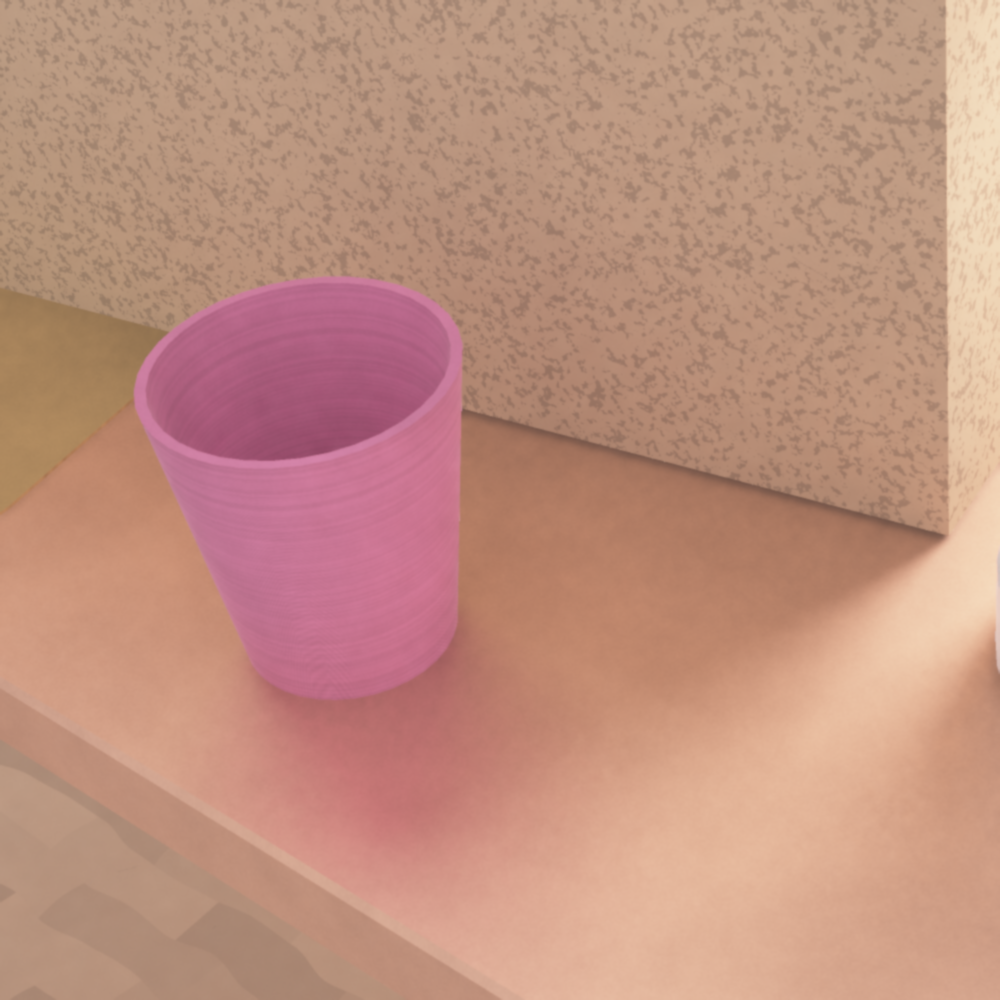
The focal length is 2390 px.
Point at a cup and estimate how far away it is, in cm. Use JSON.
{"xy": [337, 524], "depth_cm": 59.0}
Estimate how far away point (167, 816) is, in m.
0.63
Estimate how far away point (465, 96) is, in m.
0.66
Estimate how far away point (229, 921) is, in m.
1.49
